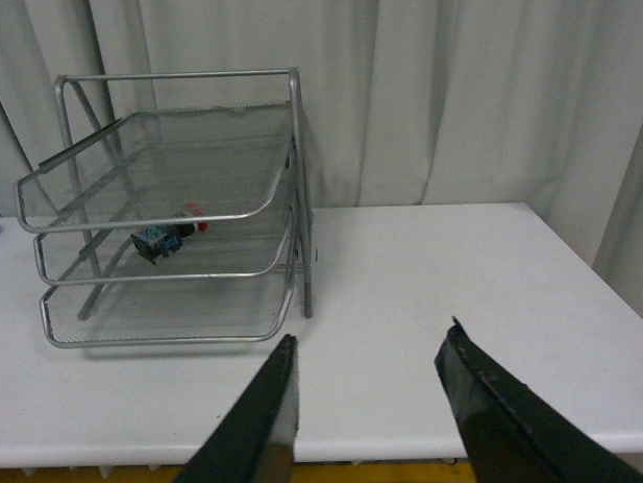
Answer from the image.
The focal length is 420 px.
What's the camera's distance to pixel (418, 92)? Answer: approximately 0.640 meters
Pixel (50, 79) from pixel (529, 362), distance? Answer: approximately 0.747 meters
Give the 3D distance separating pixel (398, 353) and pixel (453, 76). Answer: approximately 0.421 meters
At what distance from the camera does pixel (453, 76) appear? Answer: approximately 0.623 meters
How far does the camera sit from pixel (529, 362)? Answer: approximately 0.440 meters
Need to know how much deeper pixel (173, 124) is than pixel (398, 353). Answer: approximately 0.199 meters
